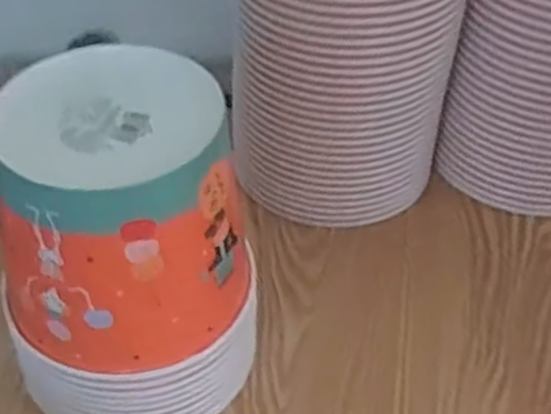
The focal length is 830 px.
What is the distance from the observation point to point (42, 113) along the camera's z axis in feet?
1.49

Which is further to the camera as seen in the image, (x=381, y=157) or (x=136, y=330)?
(x=381, y=157)

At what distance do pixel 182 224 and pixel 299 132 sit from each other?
0.23 metres

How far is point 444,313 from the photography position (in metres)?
0.59

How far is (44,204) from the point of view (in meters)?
0.41

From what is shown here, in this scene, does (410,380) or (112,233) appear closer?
(112,233)

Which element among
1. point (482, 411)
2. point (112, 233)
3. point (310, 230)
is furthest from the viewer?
point (310, 230)

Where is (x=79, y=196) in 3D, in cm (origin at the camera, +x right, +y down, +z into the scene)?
(-9.7, -0.5, 40.7)

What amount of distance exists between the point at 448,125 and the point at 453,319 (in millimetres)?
168

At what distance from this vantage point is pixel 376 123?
603 mm

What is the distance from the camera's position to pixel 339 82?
1.950 ft

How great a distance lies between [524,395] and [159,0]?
97.8cm

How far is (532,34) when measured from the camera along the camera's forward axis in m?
0.61

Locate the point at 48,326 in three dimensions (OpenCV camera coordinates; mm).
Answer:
(-130, 68, 464)

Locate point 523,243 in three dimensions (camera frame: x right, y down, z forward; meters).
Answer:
(0.186, 0.028, 0.666)

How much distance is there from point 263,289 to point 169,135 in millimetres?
215

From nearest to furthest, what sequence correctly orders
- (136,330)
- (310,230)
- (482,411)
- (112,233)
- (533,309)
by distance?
(112,233), (136,330), (482,411), (533,309), (310,230)

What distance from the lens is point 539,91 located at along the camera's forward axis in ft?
2.08

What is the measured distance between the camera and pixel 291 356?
1.906 ft

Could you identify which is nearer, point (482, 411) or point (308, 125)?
point (482, 411)

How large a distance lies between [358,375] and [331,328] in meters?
0.04

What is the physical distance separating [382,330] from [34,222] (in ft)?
0.87

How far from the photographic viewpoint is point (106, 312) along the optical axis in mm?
447
